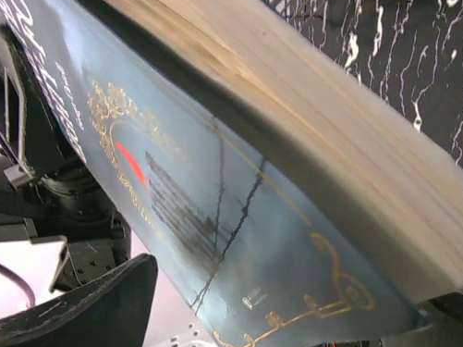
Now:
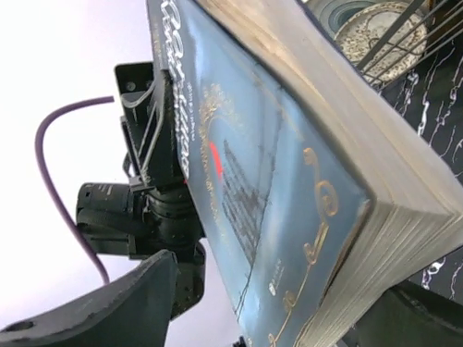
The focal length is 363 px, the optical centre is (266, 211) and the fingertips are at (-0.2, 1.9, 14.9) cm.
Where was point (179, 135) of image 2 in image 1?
[57, 114]
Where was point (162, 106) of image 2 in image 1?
[16, 77]
